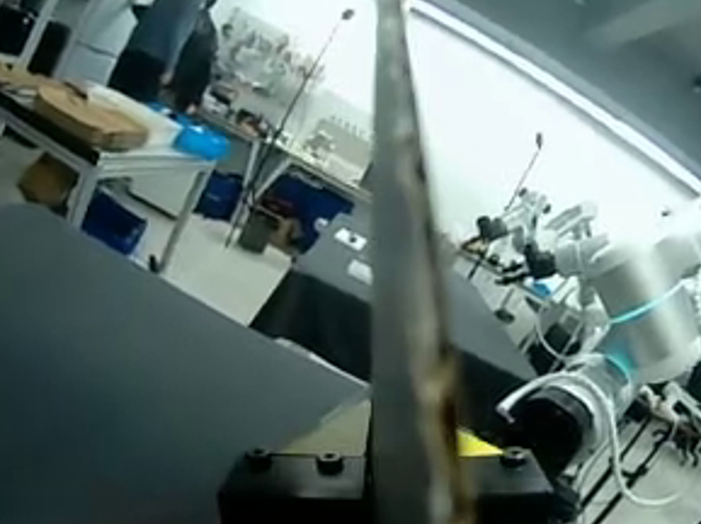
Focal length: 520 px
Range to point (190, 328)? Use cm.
Maybe 66.0 cm.
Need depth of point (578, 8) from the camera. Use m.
The depth is 3.868 m.
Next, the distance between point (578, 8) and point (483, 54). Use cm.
Around 102.4 cm, point to point.
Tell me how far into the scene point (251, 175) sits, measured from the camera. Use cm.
It's about 425.3 cm away.
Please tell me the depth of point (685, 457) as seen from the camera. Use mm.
Looks like 3886 mm.
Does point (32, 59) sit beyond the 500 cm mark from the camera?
nope
